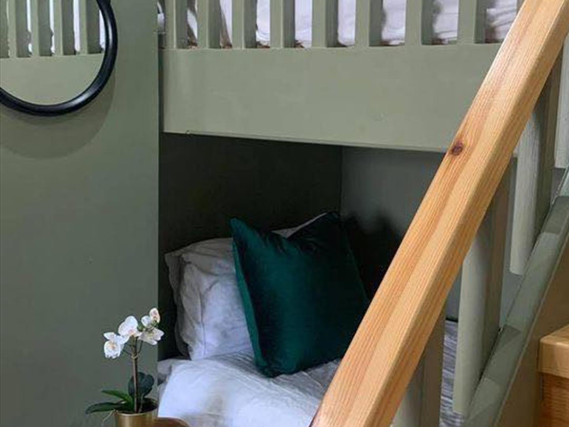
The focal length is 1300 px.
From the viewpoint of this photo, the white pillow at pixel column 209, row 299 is 12.9 feet away.
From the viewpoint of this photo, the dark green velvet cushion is 12.9 feet away.
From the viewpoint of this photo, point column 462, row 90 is 9.5 feet away.
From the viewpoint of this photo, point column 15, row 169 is 10.9 feet away.
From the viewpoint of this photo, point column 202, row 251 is 13.2 feet away.
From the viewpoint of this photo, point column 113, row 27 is 11.1 feet away.
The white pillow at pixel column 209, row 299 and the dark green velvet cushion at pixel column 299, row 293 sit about 0.9 feet from each other.
